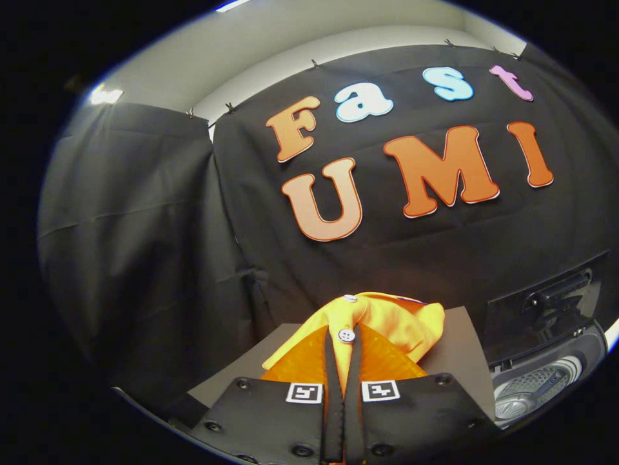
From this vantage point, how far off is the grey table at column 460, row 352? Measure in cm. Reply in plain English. Estimated at 18.1 centimetres.
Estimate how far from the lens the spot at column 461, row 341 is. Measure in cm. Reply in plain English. The camera is 20.3 centimetres from the spot at column 461, row 341.
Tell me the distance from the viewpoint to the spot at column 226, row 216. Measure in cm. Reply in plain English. Estimated at 87.8 centimetres.
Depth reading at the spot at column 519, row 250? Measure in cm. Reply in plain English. Depth: 45.7 centimetres.
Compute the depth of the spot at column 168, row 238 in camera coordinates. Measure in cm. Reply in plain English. Depth: 64.8 centimetres.
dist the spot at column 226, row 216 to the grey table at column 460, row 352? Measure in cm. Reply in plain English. I get 94.5 centimetres.
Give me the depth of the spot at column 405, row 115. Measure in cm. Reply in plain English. Roughly 60.1 centimetres from the viewpoint.
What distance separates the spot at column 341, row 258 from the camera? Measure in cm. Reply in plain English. Approximately 77.3 centimetres.
